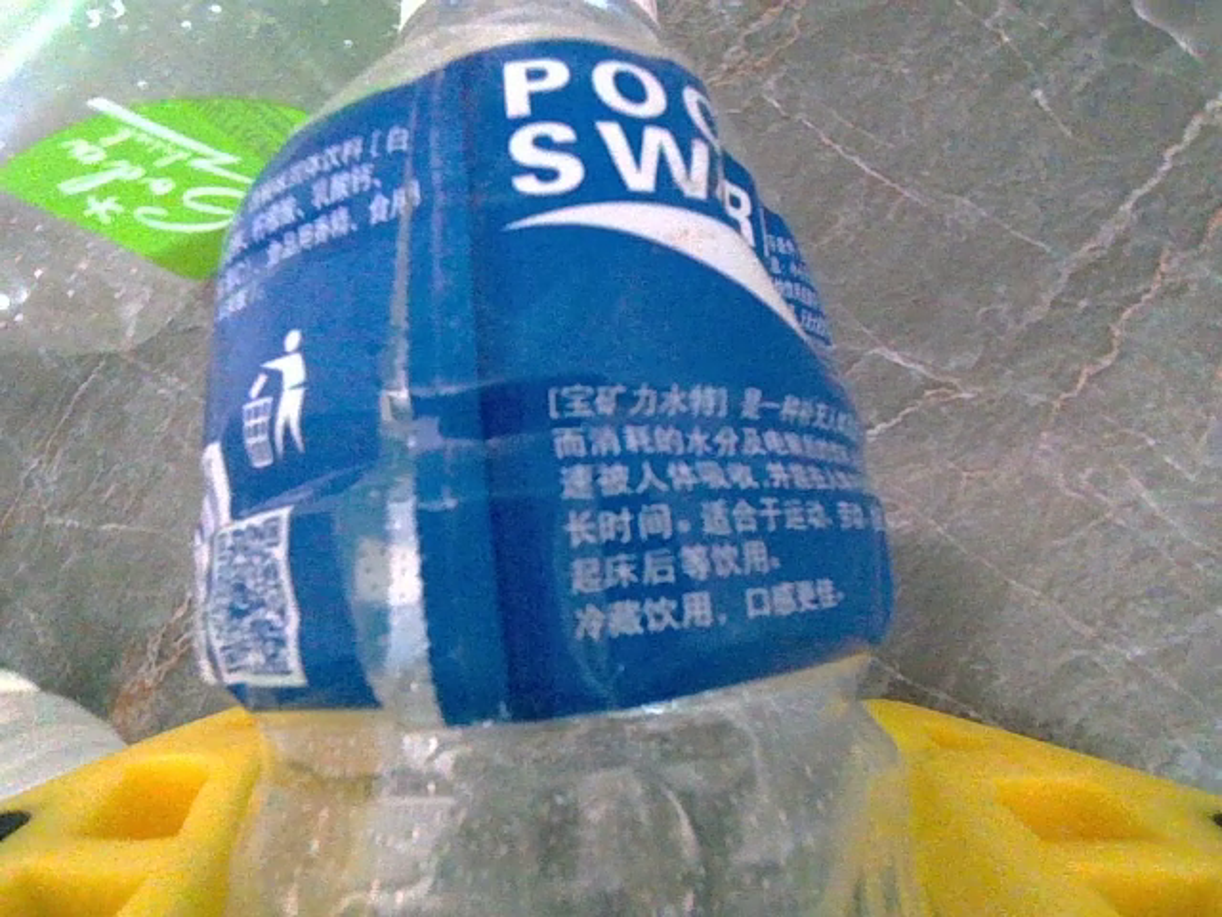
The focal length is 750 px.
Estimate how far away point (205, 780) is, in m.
0.070
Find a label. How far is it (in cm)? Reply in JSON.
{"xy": [520, 316], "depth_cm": 6.2}
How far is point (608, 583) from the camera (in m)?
0.059
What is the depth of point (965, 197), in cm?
10.7
